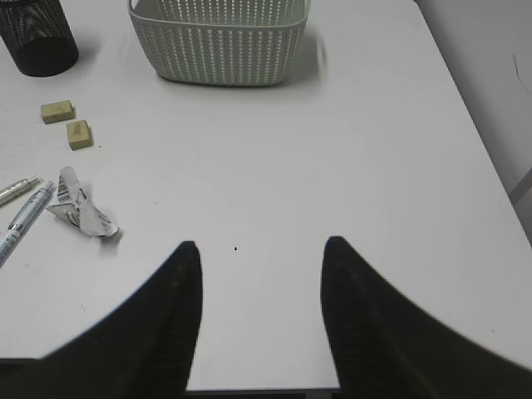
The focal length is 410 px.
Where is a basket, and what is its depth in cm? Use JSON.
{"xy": [205, 41], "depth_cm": 45.1}
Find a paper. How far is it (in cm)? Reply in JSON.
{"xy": [75, 209], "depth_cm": 37.6}
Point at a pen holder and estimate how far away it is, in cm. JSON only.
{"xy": [36, 33], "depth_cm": 47.6}
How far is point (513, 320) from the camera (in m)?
0.340
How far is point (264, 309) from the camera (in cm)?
33.9
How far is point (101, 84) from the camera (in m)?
0.509
